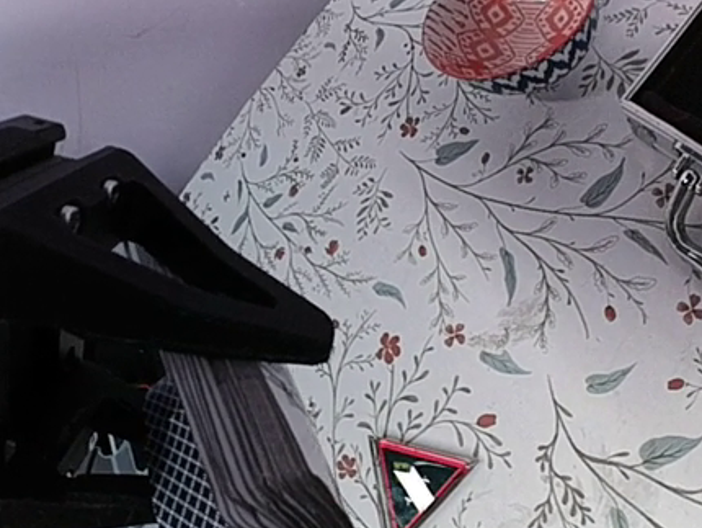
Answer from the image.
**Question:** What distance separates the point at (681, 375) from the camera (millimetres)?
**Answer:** 221

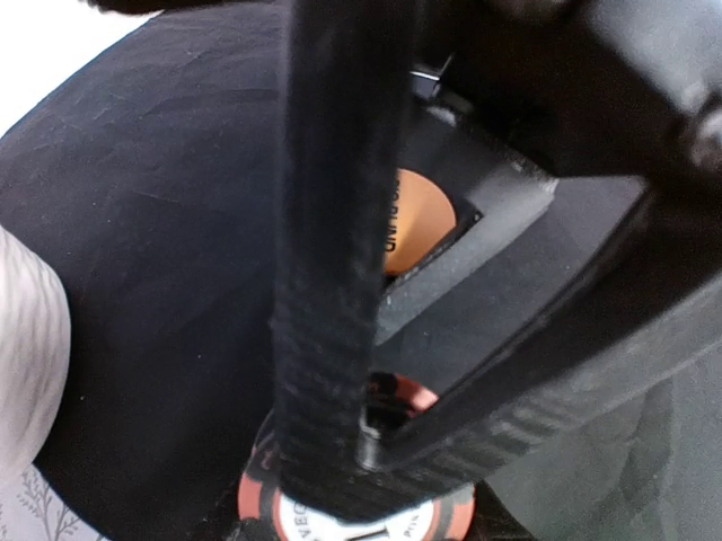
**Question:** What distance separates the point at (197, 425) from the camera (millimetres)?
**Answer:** 99

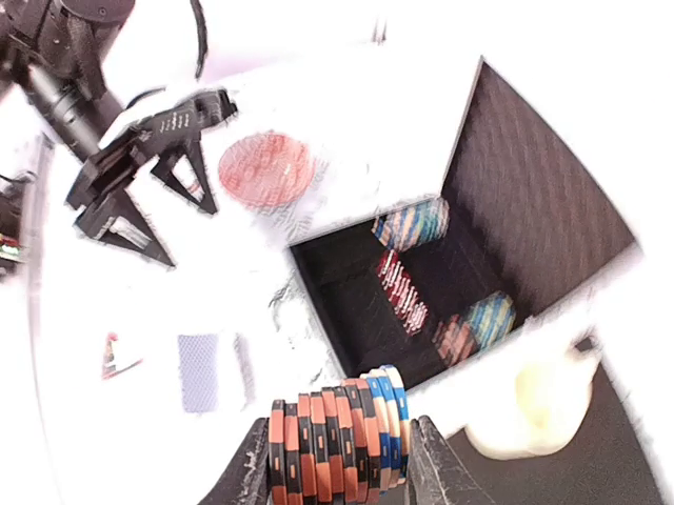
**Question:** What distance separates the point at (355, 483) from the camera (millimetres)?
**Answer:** 64

